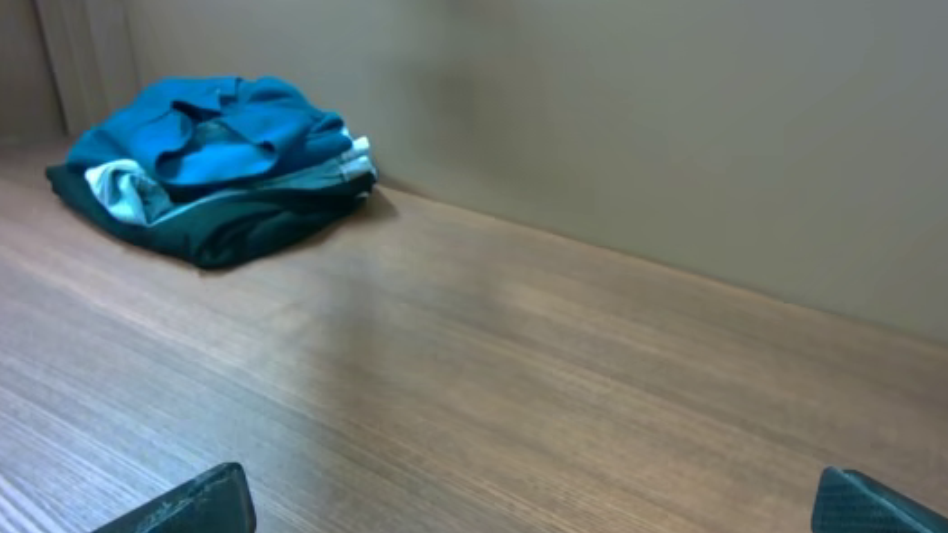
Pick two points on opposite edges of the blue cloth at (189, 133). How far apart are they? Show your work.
True size: about 26.2 cm
Endpoints: (85, 133), (345, 133)
Apparent size = 345 - 85 = 260 px
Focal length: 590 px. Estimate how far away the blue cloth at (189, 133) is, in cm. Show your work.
Distance = focal length * true size / apparent size = 590 * 26.2 / 260 = 59.5 cm
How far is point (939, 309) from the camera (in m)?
0.538
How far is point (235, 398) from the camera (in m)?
0.380
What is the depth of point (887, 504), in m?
0.078
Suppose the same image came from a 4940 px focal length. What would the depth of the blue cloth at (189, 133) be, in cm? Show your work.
Distance = focal length * true size / apparent size = 4940 * 26.2 / 260 = 497.8 cm
